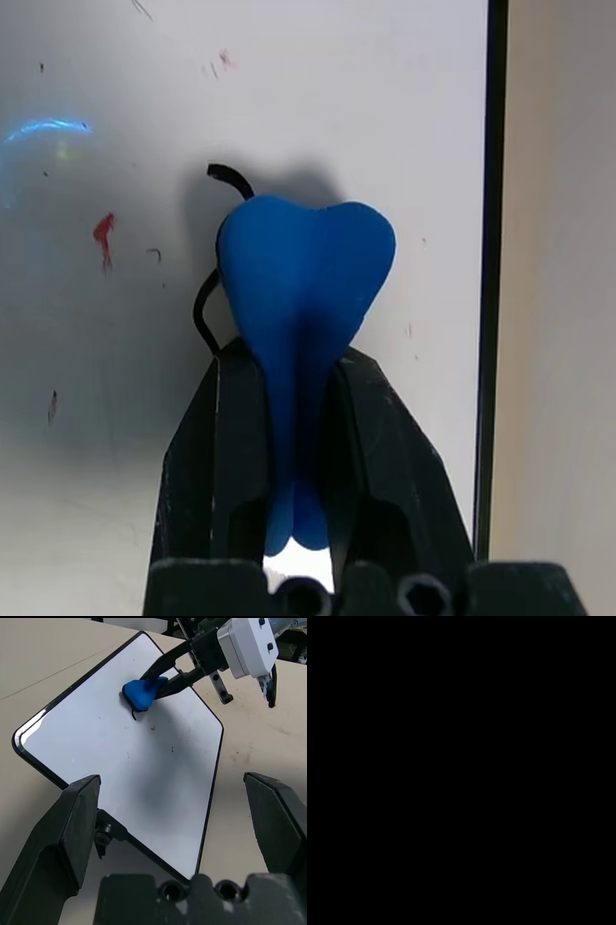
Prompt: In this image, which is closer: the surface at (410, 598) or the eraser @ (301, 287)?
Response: surface at (410, 598)

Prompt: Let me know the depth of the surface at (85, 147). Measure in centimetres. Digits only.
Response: 11

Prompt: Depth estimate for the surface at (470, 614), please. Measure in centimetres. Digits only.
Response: 6

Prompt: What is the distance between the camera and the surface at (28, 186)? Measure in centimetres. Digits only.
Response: 11

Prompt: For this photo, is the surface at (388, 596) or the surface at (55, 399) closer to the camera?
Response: surface at (388, 596)

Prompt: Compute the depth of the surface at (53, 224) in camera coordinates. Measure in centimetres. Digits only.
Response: 11

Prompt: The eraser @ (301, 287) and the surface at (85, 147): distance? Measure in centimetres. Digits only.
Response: 5

